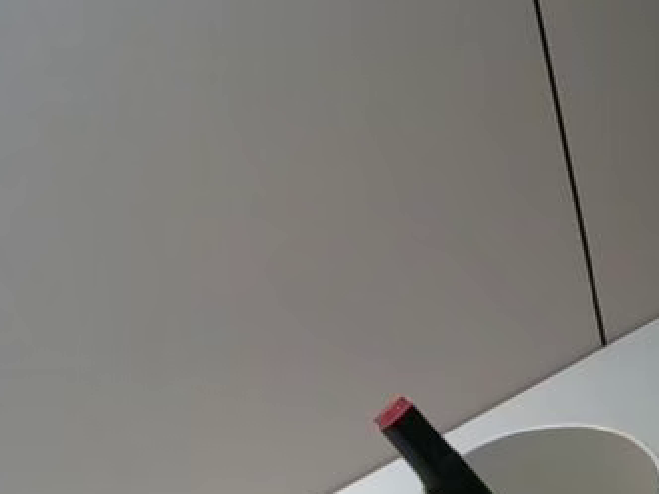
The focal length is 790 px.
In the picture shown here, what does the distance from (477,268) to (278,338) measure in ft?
0.466

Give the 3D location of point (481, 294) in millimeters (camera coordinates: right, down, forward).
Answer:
(103, 32, 524)

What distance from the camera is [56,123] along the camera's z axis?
414mm

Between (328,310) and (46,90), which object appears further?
(328,310)

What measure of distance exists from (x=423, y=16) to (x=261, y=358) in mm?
227

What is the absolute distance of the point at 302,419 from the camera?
489 mm

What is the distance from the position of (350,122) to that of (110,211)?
14.4cm

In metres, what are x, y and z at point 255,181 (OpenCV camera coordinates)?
(-0.041, -0.036, 0.456)

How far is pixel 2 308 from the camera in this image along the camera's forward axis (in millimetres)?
417

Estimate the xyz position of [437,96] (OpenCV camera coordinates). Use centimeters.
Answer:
(6.8, -9.4, 49.0)

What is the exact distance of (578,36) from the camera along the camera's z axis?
1.706 feet

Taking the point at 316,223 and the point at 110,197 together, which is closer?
the point at 110,197

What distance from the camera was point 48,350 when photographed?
1.403 ft

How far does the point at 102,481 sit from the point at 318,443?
0.418 feet

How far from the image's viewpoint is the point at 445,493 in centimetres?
26.7

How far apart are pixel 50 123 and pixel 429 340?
0.842ft

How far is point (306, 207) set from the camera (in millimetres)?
469

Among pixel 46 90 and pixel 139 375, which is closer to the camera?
pixel 46 90

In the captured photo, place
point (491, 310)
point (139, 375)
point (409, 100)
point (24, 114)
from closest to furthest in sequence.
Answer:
point (24, 114)
point (139, 375)
point (409, 100)
point (491, 310)

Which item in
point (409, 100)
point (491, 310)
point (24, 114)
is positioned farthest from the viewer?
point (491, 310)

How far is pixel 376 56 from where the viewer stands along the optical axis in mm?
471

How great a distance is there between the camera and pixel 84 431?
0.440 m

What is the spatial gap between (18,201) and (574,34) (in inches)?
13.98
